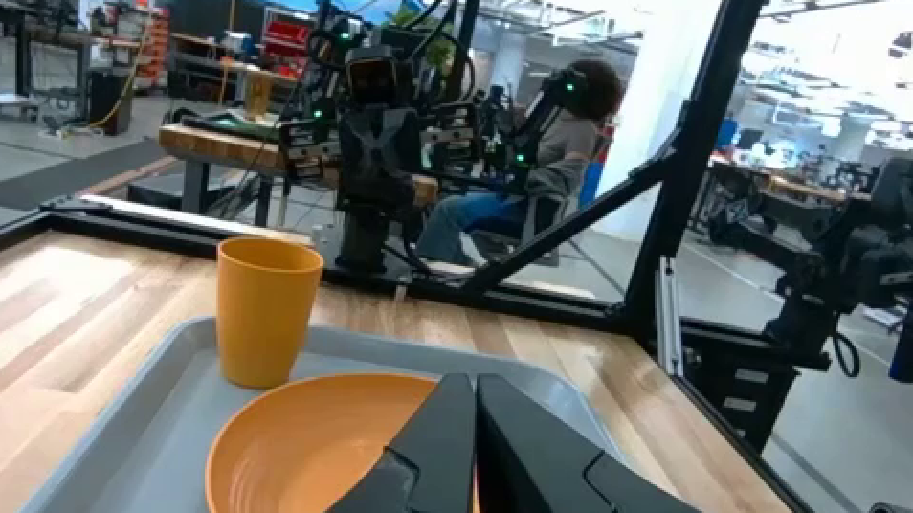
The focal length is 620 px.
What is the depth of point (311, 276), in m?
0.464
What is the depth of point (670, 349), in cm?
72.8
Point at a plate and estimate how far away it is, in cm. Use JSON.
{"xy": [297, 448], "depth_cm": 39.5}
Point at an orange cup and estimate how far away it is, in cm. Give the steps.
Location: (267, 301)
Endpoints: (218, 311), (309, 315)
Size in the image = sqrt((309 - 218)**2 + (315 - 311)**2) = 91 px
True size ~ 6.8 cm
Depth = focal length * true size / size in the image = 620 * 6.8 / 91 = 46.3 cm
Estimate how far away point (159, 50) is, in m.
5.062
